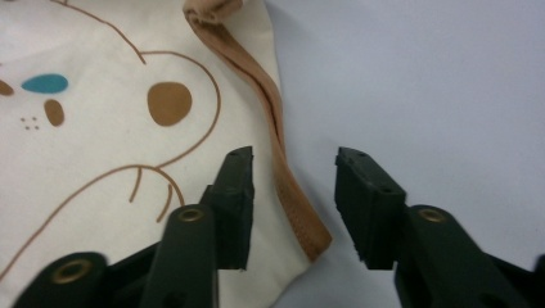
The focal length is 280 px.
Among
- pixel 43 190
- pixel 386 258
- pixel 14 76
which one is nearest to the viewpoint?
pixel 386 258

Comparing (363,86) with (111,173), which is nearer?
(111,173)

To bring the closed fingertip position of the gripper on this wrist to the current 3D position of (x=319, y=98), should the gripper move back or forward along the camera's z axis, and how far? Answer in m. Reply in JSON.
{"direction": "forward", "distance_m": 0.026}

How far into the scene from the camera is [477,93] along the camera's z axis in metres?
0.148

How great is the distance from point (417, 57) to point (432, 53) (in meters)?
0.010

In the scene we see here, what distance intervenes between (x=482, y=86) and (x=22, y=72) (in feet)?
0.761

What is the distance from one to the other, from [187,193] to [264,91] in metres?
0.053

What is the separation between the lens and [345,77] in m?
0.144

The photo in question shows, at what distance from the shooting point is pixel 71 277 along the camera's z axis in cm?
5.5

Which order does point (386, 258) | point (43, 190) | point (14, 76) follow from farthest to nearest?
1. point (14, 76)
2. point (43, 190)
3. point (386, 258)

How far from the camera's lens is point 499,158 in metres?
0.136

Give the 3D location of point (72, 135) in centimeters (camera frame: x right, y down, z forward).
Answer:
(-8.5, -0.8, 11.8)

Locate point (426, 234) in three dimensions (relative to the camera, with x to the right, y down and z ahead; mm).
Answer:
(35, 18, 63)

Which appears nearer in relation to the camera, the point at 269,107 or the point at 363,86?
the point at 269,107

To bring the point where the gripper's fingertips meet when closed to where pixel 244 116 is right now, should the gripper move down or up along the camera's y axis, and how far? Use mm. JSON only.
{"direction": "up", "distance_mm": 25}

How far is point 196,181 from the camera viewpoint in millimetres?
113

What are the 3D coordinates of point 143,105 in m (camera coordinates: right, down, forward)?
(-0.058, -0.022, 0.127)

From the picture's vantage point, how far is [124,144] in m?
0.119

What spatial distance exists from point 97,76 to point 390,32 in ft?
0.510

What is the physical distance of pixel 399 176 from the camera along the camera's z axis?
12.8 cm

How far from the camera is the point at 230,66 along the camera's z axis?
0.131m

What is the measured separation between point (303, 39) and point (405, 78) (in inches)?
2.28

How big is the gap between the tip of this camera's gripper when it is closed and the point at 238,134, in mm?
30

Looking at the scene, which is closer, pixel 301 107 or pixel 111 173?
pixel 111 173

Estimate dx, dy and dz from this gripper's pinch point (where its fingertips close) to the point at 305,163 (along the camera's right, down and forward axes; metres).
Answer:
(0.006, -0.004, 0.007)

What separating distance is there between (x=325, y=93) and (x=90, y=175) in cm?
11.1

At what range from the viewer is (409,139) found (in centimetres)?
13.5
